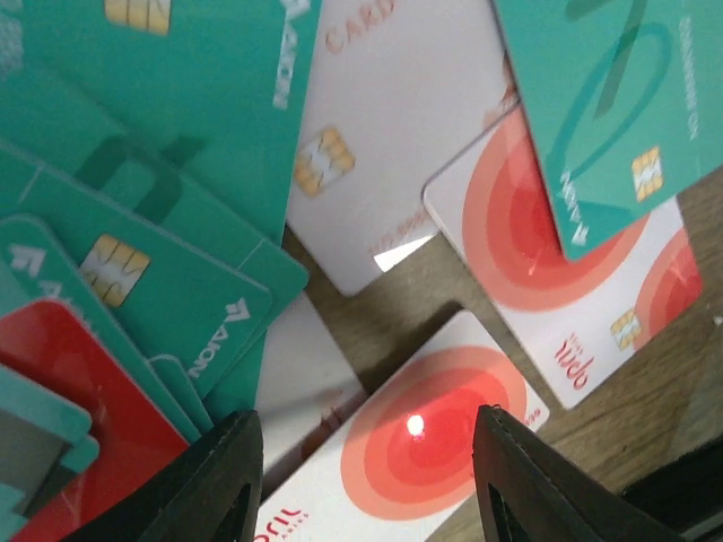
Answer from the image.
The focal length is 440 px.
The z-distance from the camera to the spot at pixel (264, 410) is 10 centimetres.
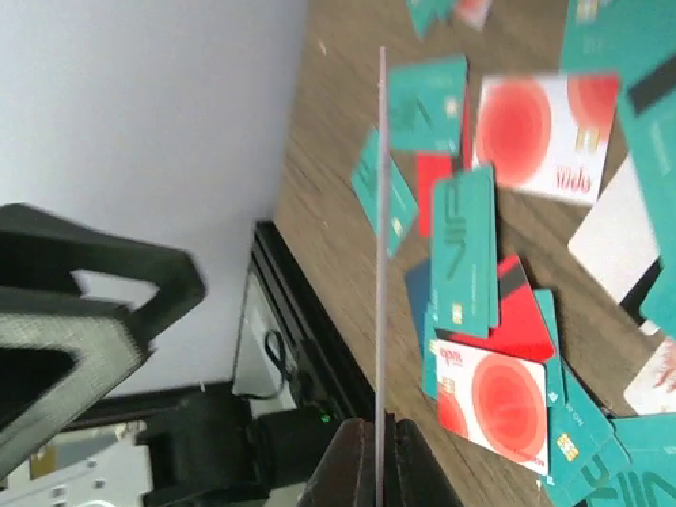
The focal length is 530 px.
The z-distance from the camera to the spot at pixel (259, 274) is 67 centimetres.
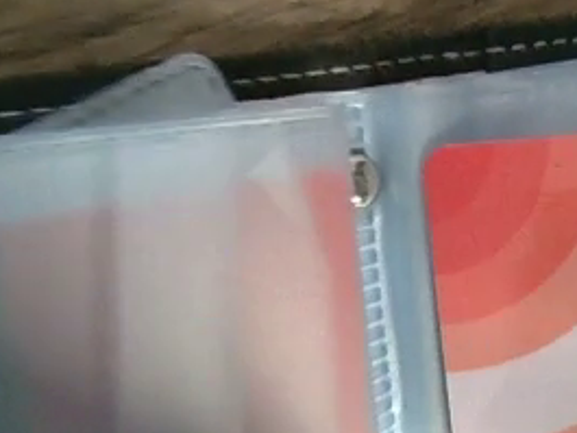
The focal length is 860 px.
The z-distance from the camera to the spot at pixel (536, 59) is 11 centimetres.
